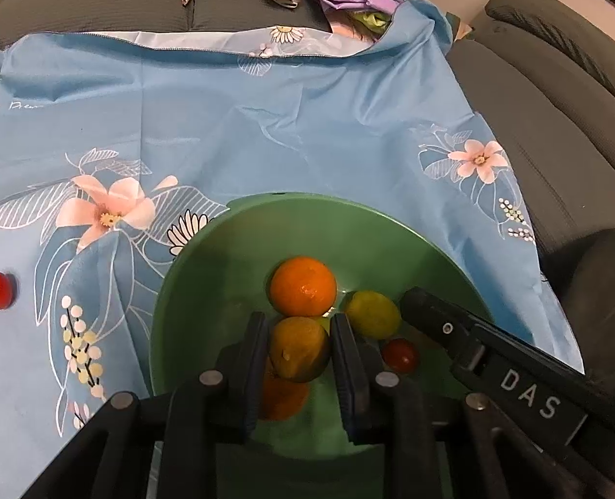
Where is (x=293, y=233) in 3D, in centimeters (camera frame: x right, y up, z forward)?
(-0.9, 1.1, 20.0)

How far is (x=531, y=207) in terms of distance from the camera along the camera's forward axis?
17.66 inches

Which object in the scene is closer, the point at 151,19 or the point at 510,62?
the point at 151,19

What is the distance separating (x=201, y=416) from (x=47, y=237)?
0.20 metres

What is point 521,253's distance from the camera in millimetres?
350

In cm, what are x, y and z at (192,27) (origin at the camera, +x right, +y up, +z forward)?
(-18.9, 36.8, 36.6)

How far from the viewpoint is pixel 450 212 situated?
1.349ft

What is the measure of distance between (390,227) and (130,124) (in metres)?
0.31

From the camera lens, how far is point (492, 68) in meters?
0.54

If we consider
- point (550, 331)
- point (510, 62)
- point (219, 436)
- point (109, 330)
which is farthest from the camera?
point (510, 62)

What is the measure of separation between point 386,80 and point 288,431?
0.58 meters

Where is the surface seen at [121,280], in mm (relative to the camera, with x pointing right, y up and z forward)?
(-118, -20, 164)

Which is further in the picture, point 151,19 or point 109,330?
point 151,19

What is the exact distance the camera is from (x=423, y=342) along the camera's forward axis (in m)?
0.21

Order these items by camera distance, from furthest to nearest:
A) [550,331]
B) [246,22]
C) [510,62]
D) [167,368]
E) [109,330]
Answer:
1. [510,62]
2. [246,22]
3. [550,331]
4. [109,330]
5. [167,368]

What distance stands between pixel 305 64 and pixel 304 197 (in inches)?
14.91

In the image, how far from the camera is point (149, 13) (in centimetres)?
31.1

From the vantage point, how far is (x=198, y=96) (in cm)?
37.3

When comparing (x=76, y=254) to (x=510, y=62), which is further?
(x=510, y=62)

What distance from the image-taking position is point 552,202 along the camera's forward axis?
43.7cm

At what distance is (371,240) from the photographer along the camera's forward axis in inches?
8.60

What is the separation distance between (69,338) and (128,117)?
29.3 cm

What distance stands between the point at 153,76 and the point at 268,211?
390 mm
